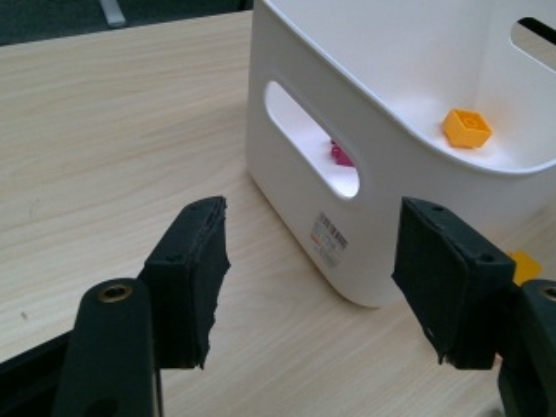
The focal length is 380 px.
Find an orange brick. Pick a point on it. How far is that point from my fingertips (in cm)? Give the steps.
Where the fingertips would meet: pixel (313, 233), depth ≈ 11.4 cm
Orange brick: pixel (468, 127), depth ≈ 36.7 cm
Forward = object depth − fingertip depth = 36.7 − 11.4 = 25.3 cm
Right of the fingertips ≈ 17.3 cm
Down from the fingertips ≈ -8.7 cm
Total distance = √(forward² + right² + down²) = √(25.3² + 17.3² + (-8.7)²) = 31.9 cm
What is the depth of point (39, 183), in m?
0.278
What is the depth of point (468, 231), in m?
0.083
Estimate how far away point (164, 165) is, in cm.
30.5
